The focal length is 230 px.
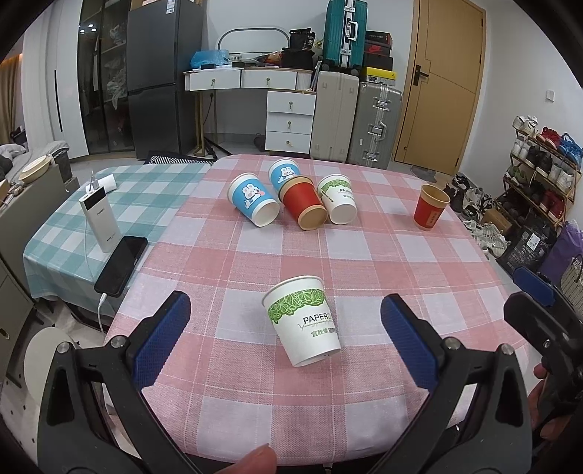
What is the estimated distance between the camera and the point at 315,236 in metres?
0.412

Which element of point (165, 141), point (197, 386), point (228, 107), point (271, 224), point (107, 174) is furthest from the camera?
point (228, 107)

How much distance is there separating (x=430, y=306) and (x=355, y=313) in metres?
0.137

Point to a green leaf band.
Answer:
(297, 303)

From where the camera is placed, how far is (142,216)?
0.545 m

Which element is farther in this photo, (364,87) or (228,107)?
(228,107)

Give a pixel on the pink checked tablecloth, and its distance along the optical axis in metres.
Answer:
[365,262], 0.373 metres

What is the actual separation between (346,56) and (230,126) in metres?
1.312

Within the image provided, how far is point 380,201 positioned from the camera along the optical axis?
53.4cm

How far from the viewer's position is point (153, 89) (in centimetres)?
130.6

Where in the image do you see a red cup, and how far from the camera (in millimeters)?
[430, 206], 418 millimeters

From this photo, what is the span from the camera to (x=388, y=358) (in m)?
0.242

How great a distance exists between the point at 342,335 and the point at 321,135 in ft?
5.394

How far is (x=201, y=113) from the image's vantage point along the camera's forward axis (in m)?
1.570

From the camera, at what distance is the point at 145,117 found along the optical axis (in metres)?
1.460

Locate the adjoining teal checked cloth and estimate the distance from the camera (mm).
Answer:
[143,202], 594 mm

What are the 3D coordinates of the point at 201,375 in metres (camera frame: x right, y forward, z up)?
(-0.100, 0.207, -0.157)

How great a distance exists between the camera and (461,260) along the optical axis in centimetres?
39.2

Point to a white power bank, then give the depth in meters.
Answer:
(98, 220), 0.381 meters

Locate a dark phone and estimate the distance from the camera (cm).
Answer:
(122, 265), 39.4 cm

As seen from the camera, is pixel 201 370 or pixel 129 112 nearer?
pixel 201 370

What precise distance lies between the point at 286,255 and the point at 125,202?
58.8 cm

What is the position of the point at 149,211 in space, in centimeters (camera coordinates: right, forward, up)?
(-40.9, 56.3, 7.1)
